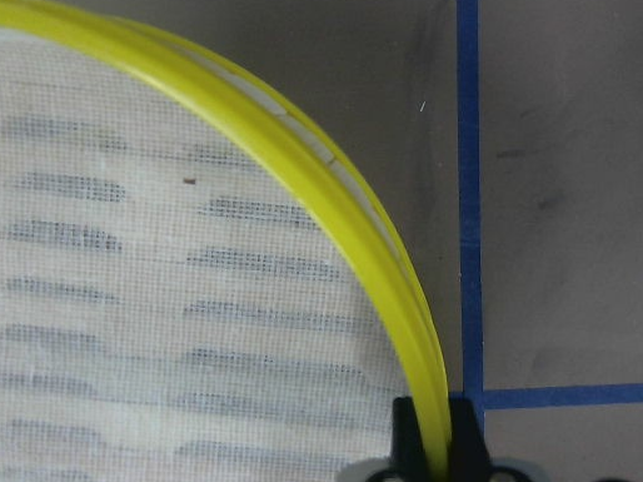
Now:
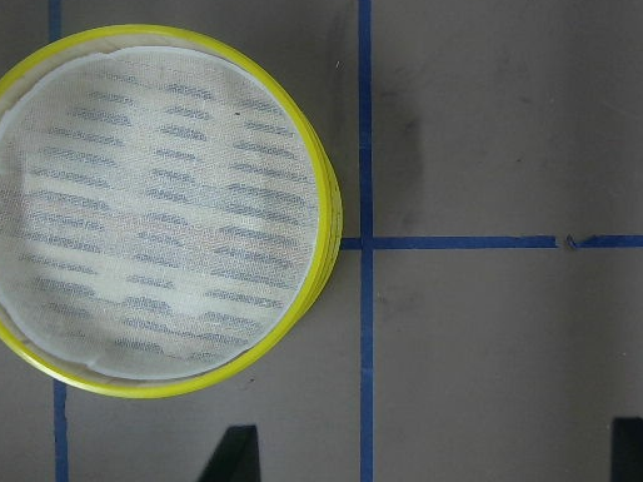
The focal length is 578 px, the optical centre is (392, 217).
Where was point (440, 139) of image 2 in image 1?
[595, 227]
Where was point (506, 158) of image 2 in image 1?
out of view
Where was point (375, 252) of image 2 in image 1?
[488, 413]
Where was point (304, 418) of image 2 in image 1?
out of view
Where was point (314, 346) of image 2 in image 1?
out of view
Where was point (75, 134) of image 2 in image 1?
out of view
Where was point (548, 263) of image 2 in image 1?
out of view
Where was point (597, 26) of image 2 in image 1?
out of view
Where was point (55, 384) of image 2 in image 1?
out of view
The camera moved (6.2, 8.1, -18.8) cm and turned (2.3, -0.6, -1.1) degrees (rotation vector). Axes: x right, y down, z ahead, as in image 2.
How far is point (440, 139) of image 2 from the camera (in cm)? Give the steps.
Match in image 1: (595, 227)
Lens distortion: small
Without the rotation = (595, 227) rotated by (-2.3, 0.6, 1.1) degrees = (602, 254)
Shift in x = 602 - 440 = 162 px
Pixels from centre = 602 - 392 = 210 px
Depth = (focal length · move right - pixels from centre · move ahead) / shift = (578 · 6.2 - 210 · (-18.8)) / 162 = (3583.6 - (-3948)) / 162 = 7531.6 / 162 = 46.5 cm
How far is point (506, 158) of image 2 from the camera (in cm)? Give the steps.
Match in image 1: out of view, so can't triangulate
Depth ≈ 46.8 cm
